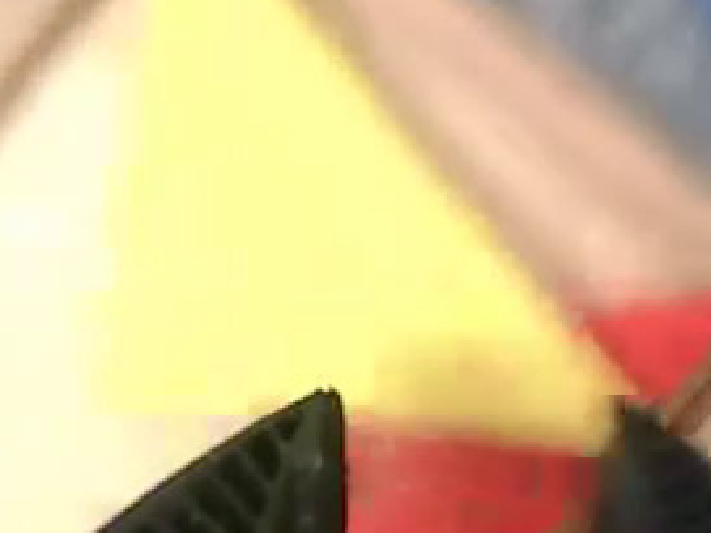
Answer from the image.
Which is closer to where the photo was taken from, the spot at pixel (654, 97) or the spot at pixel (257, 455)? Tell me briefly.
I'd say the spot at pixel (257, 455).
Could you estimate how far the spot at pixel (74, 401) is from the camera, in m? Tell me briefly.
About 0.164 m.
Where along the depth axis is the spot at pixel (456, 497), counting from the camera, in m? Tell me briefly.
0.161 m from the camera.
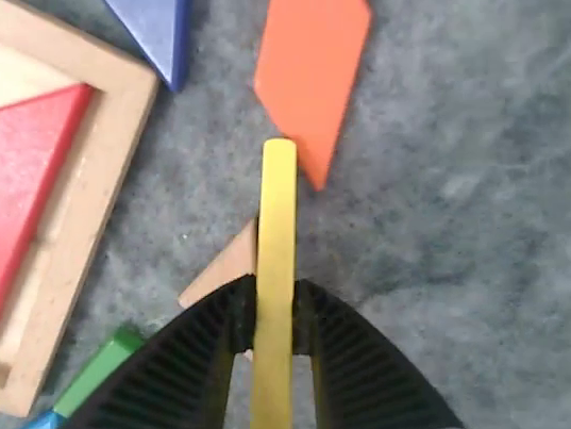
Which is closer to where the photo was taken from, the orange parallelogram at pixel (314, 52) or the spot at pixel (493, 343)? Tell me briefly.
I'd say the orange parallelogram at pixel (314, 52).
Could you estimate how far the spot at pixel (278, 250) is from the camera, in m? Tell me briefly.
About 0.126 m.
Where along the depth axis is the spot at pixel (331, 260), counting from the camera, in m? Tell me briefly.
0.151 m from the camera.
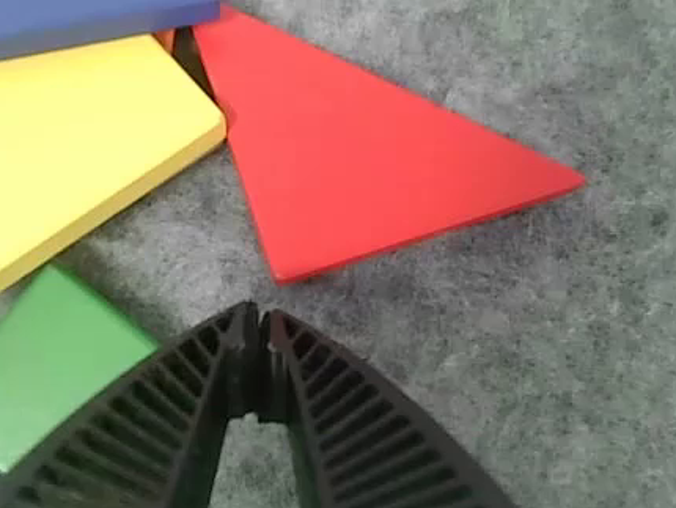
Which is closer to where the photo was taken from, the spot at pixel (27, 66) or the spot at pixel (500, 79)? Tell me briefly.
I'd say the spot at pixel (27, 66).
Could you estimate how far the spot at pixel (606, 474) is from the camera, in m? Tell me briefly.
About 0.149 m.
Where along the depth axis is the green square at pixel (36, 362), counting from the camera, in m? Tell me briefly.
0.132 m from the camera.
